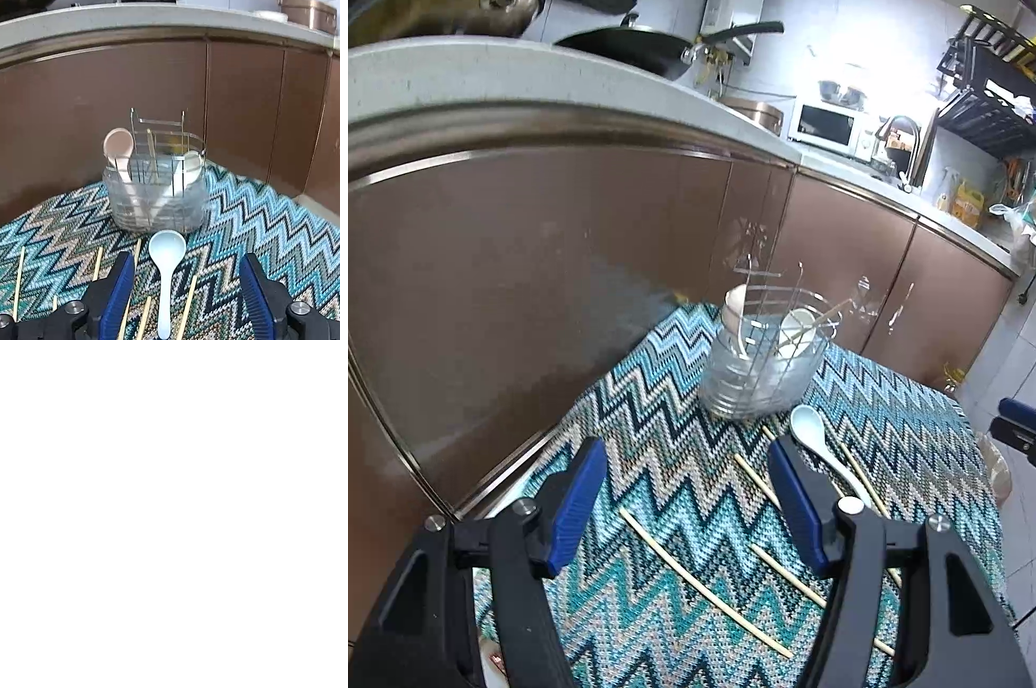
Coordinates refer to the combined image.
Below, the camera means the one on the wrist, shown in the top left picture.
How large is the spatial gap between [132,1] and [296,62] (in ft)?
1.774

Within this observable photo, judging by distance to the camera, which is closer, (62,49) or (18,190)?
(62,49)

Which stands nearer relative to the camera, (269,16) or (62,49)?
(62,49)

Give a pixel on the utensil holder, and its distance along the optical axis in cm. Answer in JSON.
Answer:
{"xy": [156, 195], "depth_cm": 34.0}

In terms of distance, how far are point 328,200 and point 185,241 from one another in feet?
2.903

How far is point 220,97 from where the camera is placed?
603mm

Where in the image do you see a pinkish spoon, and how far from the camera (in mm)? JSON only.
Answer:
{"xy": [119, 147], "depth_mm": 363}

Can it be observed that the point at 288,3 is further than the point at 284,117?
Yes

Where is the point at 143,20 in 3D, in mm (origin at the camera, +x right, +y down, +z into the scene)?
(-52, -278, 422)

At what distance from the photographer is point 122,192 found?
0.347 m

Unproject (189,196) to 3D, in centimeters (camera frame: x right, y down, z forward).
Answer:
(2.6, 3.5, 34.5)

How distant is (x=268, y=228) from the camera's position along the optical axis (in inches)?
14.89

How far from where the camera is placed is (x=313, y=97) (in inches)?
31.98

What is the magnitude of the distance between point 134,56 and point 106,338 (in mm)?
474

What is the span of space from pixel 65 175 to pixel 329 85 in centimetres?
94.4

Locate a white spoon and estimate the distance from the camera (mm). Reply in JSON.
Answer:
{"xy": [192, 166], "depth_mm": 362}

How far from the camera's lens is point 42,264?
0.323 meters

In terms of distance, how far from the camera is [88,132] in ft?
1.556

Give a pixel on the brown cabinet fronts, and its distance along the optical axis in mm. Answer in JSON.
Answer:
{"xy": [64, 124], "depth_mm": 442}

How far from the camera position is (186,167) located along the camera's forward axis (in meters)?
0.366

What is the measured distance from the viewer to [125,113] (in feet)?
1.638
